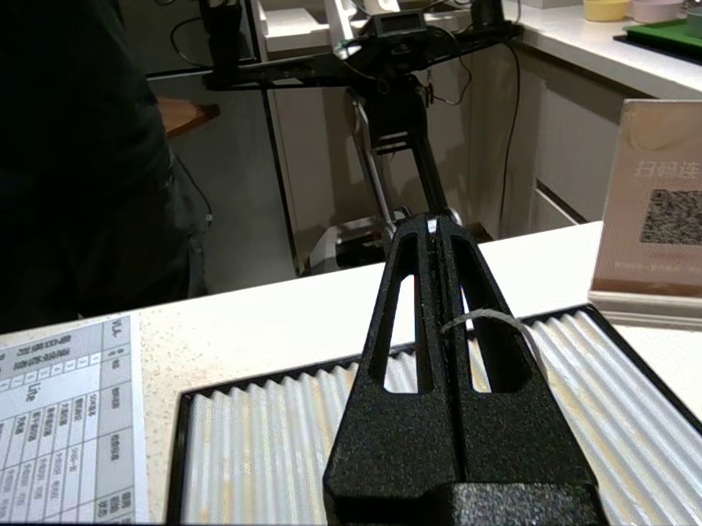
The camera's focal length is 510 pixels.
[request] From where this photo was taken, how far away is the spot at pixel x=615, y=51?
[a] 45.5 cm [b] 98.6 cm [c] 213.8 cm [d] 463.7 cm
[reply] b
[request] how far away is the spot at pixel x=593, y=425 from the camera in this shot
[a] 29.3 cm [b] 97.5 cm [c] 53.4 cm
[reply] a
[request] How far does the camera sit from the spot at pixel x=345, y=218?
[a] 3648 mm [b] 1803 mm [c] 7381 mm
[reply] b
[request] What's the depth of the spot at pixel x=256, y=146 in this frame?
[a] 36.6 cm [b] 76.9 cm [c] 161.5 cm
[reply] c
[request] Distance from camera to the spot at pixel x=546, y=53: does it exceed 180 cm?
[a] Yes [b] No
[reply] b
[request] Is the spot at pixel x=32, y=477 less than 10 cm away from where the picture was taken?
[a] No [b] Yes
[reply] a
